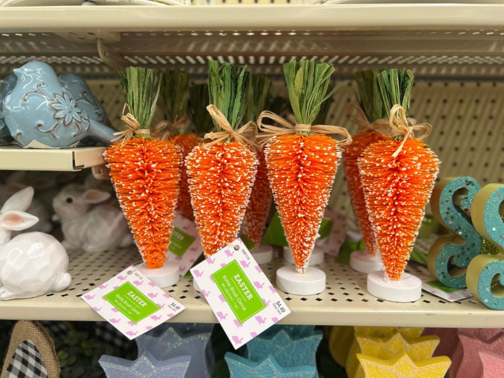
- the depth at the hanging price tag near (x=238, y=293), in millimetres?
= 409
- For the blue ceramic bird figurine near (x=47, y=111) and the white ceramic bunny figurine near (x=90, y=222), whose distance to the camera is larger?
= white ceramic bunny figurine
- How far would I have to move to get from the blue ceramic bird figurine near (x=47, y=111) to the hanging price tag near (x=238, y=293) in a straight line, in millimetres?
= 226
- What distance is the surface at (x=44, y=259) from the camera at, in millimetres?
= 422
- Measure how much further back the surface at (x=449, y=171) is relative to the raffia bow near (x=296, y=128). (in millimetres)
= 213
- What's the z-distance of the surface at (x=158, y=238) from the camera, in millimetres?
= 444
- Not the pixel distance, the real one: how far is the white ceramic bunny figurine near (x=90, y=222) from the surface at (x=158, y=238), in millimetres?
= 142
